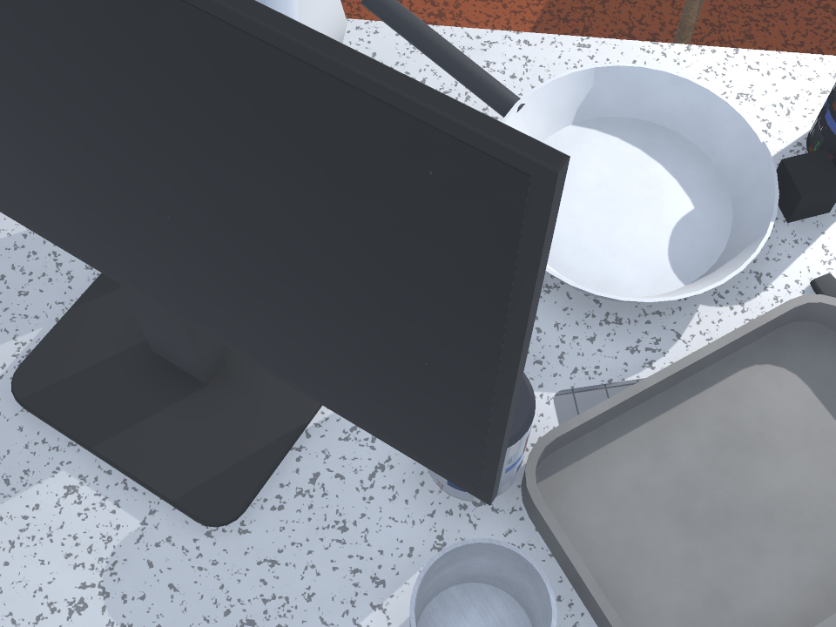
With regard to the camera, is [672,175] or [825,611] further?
[672,175]

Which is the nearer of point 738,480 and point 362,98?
point 362,98

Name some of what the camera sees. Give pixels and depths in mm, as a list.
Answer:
- monitor (266, 245): 515 mm
- block (806, 185): 882 mm

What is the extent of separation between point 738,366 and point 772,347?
3.4cm

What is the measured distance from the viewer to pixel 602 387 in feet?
2.75

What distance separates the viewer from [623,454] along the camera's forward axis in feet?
2.66

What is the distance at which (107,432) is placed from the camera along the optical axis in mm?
810

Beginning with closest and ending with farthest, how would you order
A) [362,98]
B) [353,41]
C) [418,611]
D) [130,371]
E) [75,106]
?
[362,98], [75,106], [418,611], [130,371], [353,41]

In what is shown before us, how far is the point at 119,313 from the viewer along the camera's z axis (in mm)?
858

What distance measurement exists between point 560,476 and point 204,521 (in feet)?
0.88

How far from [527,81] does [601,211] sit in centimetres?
15.6

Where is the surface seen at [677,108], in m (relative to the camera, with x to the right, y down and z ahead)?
(0.231, -0.182, 0.943)

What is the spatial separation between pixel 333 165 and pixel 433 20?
5.907ft

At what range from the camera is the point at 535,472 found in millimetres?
770

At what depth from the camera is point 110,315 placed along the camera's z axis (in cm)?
85.7

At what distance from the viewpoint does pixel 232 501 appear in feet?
2.58

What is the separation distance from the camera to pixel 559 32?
211.9cm

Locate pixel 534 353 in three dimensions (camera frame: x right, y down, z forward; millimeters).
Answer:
(93, 33, 853)
